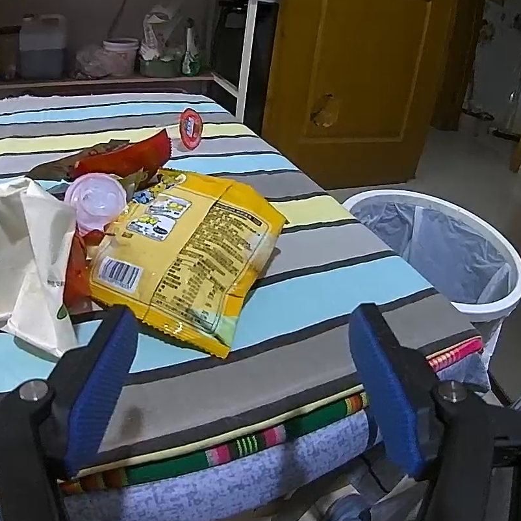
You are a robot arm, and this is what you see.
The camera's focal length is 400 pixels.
The bin at x=472, y=265: which way does the yellow wrapper have to move to get there, right or left?
right
Against the bin at x=472, y=265, is the yellow wrapper farther from or nearer to the camera? Reply farther or closer.
closer
For grasp planning: is the width of the yellow wrapper more than 0.2 metres?
no
